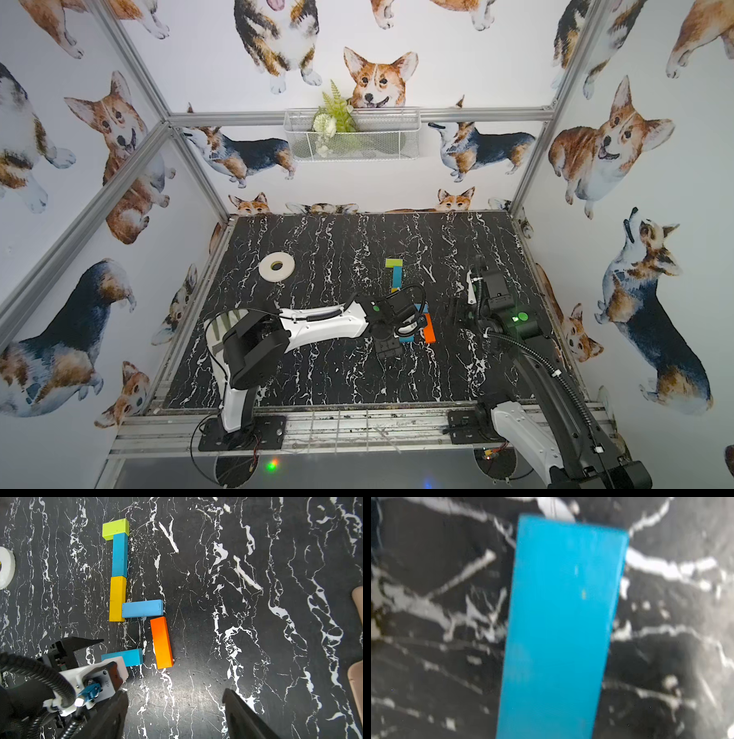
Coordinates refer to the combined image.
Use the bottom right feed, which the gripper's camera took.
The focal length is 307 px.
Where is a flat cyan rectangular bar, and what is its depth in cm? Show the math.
Location: (558, 664)
Opposite edges: (503, 663), (602, 678)
Apparent span = sqrt((602 - 503)^2 + (678 - 663)^2) = 100 px
Real span: about 2.9 cm
Depth = focal length * real span / apparent span = 307 * 2.9 / 100 = 8.9 cm
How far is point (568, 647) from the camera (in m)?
0.085
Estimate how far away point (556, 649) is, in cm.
8.6
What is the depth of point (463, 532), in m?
0.099
